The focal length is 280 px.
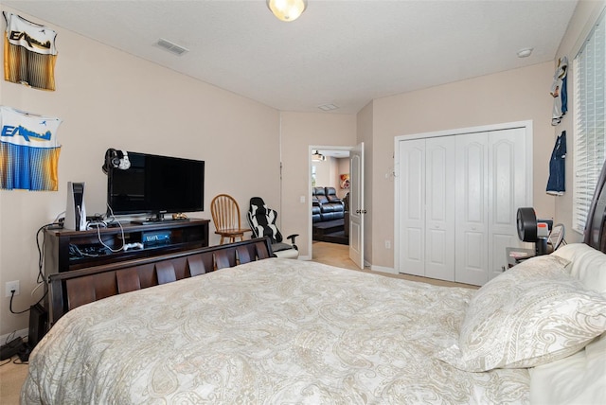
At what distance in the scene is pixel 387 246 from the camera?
4492 millimetres

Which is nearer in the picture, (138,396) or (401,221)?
(138,396)

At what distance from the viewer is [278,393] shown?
724 mm

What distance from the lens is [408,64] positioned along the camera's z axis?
335 cm

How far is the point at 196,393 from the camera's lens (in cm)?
73

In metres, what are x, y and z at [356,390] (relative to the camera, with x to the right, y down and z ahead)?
(0.14, 0.49, 0.74)

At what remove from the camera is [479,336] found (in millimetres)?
849

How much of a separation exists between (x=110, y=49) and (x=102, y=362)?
10.5ft

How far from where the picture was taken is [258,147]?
4750 mm

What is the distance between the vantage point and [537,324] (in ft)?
2.51

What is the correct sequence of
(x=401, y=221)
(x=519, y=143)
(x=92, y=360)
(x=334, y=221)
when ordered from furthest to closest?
1. (x=334, y=221)
2. (x=401, y=221)
3. (x=519, y=143)
4. (x=92, y=360)

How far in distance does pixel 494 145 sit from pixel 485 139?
133 millimetres

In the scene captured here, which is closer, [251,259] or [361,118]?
[251,259]

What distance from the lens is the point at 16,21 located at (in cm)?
234

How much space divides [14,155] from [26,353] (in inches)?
61.3

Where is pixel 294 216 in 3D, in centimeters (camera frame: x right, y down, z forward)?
(-15, 25, 522)

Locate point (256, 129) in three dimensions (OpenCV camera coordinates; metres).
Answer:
(-0.77, -1.21, 4.69)

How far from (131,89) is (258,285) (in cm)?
278

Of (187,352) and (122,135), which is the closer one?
(187,352)

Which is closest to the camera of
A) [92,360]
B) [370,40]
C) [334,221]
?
[92,360]

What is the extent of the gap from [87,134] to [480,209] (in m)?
4.63

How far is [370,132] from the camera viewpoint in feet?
15.3

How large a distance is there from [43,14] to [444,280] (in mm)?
5273
